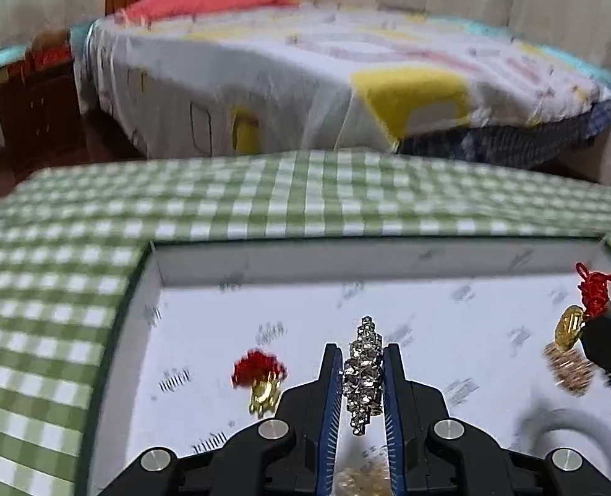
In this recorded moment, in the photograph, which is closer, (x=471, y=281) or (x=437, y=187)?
(x=471, y=281)

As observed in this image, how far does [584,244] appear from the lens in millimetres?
231

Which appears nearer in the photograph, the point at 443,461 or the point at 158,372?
the point at 443,461

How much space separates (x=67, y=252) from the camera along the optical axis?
262mm

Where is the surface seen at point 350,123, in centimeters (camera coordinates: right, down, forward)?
(4.9, -14.3, 42.0)

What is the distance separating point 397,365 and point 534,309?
0.17m

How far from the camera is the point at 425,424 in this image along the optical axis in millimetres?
78

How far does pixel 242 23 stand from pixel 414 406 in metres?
1.13

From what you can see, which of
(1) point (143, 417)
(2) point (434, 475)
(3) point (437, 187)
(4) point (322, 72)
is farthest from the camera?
(4) point (322, 72)

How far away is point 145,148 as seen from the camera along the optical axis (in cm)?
112.9

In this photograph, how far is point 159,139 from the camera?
977mm

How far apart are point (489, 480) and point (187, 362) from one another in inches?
6.62

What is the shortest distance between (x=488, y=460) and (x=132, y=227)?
0.948ft

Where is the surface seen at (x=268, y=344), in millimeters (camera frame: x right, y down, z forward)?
(-21, 52, 202)

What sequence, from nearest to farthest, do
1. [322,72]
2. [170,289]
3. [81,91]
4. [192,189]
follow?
[170,289] < [192,189] < [322,72] < [81,91]

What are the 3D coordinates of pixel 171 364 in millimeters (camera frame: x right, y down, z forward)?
(-74, 61, 190)

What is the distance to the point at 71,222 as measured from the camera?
29.1 centimetres

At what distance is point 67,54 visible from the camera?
1429mm

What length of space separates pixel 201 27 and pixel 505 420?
1.15 m

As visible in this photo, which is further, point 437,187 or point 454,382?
point 437,187

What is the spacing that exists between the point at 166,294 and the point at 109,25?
6.314ft

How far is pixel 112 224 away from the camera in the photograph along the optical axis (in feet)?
0.94

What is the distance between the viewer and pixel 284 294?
0.755 ft
